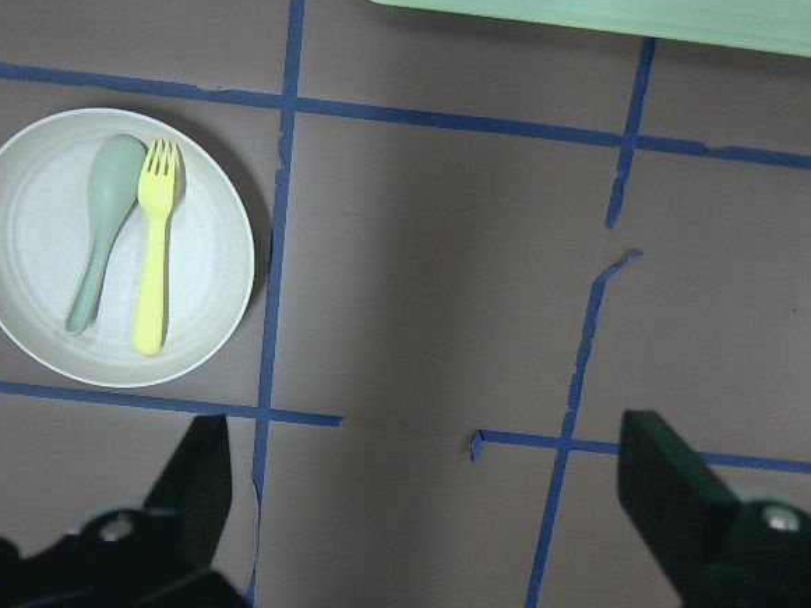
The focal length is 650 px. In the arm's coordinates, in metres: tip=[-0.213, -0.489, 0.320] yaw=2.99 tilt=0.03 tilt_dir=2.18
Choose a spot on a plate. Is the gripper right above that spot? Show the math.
Plate: pixel (27, 223)
Going straight down, the gripper lands at: (392, 224)
Offset right in the image ≈ -0.262 m
Offset up in the image ≈ 0.007 m
Image right, in the arm's axes = (cos(yaw), sin(yaw)) = (cos(2.99), sin(2.99)) = (-0.989, 0.151)
Image up, in the arm's axes = (-sin(yaw), cos(yaw)) = (-0.151, -0.989)
Move = offset right · image right + offset up · image up = -0.262 · (-0.989, 0.151) + 0.007 · (-0.151, -0.989) = (0.258, -0.046) m
Target = tip + move = (-0.213, -0.489) + (0.258, -0.046) = (0.045, -0.535) m
Distance to move = √(0.258² + (-0.046)²) = 0.262 m
Lined up (within 0.02 m)? 0.262 ≥ 0.02, so no
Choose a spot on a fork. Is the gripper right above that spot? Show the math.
Fork: pixel (158, 175)
Going straight down, the gripper lands at: (392, 224)
Offset right in the image ≈ -0.158 m
Offset up in the image ≈ 0.041 m
Image right, in the arm's axes = (cos(yaw), sin(yaw)) = (cos(2.99), sin(2.99)) = (-0.989, 0.151)
Image up, in the arm's axes = (-sin(yaw), cos(yaw)) = (-0.151, -0.989)
Move = offset right · image right + offset up · image up = -0.158 · (-0.989, 0.151) + 0.041 · (-0.151, -0.989) = (0.150, -0.064) m
Target = tip + move = (-0.213, -0.489) + (0.150, -0.064) = (-0.063, -0.553) m
Distance to move = √(0.150² + (-0.064)²) = 0.163 m
Lined up (within 0.02 m)? 0.163 ≥ 0.02, so no
